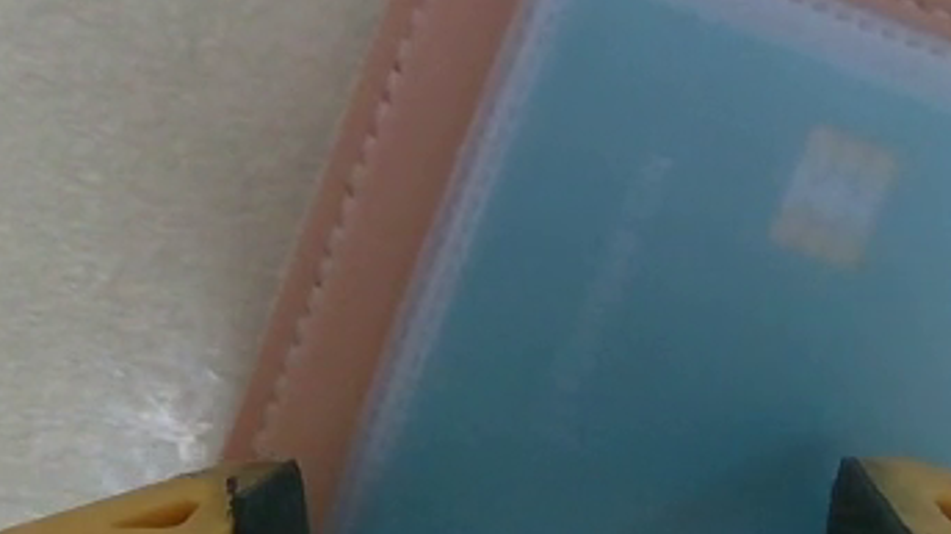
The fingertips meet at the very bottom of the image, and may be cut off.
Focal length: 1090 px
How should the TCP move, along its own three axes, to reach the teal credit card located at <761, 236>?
0.016 metres right, 0.022 metres up and 0.009 metres forward
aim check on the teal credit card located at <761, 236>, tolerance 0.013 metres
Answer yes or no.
no
